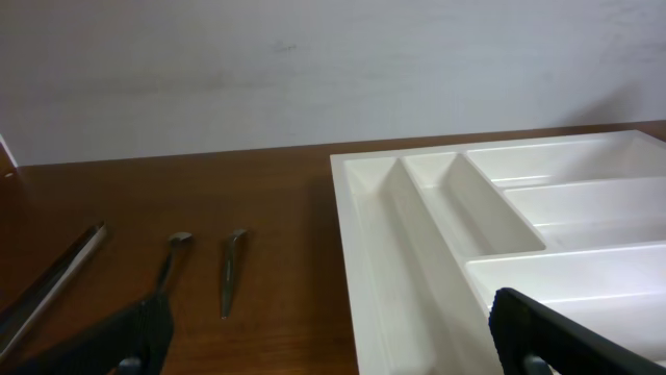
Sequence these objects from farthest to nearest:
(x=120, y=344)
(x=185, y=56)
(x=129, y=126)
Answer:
(x=129, y=126) → (x=185, y=56) → (x=120, y=344)

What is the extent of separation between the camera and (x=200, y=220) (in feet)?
1.406

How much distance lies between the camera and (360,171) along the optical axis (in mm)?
450

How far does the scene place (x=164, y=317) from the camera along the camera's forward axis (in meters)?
0.093

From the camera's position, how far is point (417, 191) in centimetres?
37.9

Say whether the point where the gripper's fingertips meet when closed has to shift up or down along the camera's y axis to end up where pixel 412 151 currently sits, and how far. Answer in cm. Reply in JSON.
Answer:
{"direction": "up", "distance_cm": 8.4}

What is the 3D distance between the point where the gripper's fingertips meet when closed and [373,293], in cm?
16.1

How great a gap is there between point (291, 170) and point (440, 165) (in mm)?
226

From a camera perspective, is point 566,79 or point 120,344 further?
point 566,79

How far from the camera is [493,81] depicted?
584 millimetres

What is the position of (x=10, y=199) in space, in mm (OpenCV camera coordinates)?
(-485, 16, 502)

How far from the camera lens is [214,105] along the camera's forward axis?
0.574m

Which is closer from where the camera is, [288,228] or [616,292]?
[616,292]

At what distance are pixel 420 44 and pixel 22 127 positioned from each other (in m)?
0.686

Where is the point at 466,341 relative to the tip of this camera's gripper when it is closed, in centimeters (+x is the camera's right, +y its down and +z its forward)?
(10.1, 8.2, 16.0)

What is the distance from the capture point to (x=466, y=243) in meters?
0.367

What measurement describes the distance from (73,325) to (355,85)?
48.5cm

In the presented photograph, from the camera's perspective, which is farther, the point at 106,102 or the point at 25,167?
the point at 25,167

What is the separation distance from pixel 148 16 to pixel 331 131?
1.098ft

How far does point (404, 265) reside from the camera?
34.9cm

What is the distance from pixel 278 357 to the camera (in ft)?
0.857

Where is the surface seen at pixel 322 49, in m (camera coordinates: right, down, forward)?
(-0.020, -0.223, 0.543)

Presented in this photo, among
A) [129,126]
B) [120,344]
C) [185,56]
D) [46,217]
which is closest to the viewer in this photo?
[120,344]

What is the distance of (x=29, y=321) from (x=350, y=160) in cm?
36.2

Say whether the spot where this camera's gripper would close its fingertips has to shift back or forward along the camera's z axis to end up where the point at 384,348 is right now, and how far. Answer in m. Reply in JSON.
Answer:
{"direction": "forward", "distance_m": 0.112}

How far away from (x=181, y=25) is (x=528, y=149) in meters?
0.540

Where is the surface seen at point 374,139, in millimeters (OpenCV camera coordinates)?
(72, -90, 620)
